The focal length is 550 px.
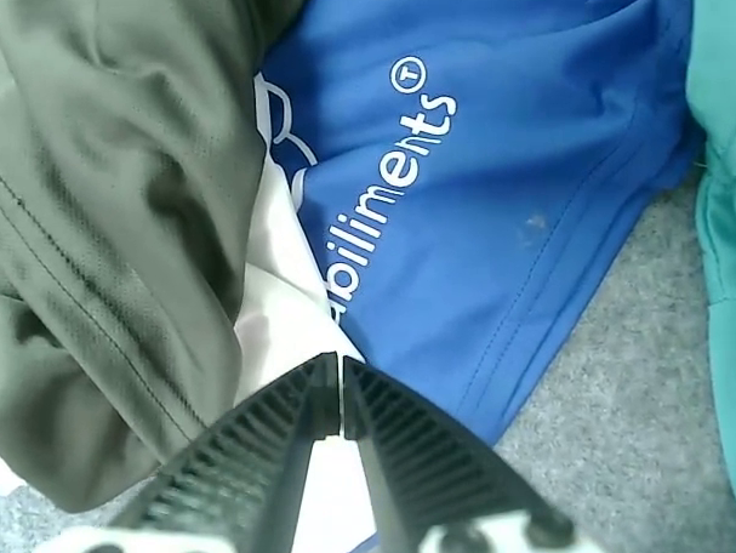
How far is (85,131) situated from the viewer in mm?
157

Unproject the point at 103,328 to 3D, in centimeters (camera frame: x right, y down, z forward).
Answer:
(-8.5, 1.7, 17.7)

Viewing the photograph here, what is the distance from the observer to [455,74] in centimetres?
18.8

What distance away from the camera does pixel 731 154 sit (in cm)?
16.7

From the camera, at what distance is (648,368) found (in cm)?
20.5

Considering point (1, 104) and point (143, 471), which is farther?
point (143, 471)

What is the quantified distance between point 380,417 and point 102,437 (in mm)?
131

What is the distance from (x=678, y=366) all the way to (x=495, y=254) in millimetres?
79

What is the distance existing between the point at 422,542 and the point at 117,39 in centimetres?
15.6

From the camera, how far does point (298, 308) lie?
8.24 inches

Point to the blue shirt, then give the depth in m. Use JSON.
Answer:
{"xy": [505, 164], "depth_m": 0.192}

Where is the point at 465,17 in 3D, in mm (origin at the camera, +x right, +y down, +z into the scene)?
(33, -88, 186)

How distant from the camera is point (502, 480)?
0.286 feet

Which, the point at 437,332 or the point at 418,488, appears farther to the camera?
the point at 437,332

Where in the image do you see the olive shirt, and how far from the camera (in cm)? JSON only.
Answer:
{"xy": [106, 200], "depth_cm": 16.1}

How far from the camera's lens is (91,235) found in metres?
0.176

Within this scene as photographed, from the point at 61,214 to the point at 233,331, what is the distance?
0.215ft

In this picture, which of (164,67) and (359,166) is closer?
(164,67)

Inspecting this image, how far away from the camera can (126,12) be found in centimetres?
15.5
